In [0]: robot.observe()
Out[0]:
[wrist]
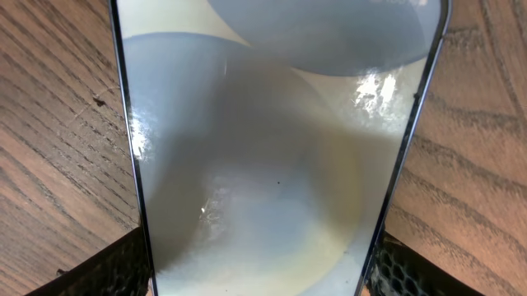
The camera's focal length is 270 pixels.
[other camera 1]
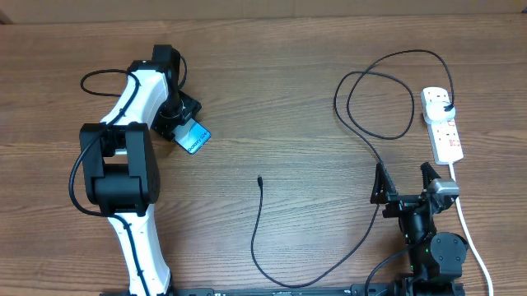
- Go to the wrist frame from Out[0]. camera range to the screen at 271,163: 75 mm
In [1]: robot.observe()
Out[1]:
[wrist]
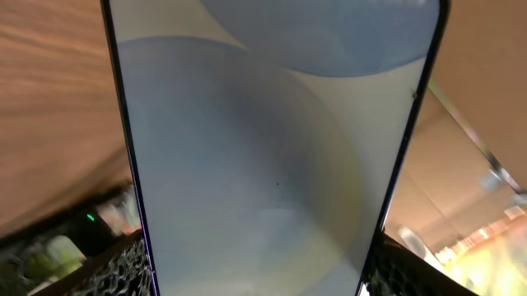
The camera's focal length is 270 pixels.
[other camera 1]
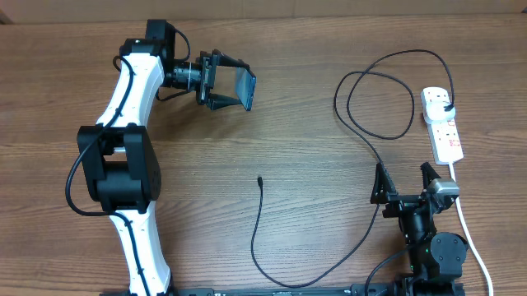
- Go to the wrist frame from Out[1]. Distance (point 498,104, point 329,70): 753 mm
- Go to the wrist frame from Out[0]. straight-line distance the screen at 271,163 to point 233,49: 32 mm
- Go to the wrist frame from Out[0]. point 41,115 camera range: 79 mm
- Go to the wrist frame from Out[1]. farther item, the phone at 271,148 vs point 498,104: point 498,104
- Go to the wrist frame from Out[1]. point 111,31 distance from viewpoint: 61 mm
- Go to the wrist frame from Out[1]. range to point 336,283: 91 mm
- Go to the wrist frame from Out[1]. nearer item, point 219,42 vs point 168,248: point 219,42
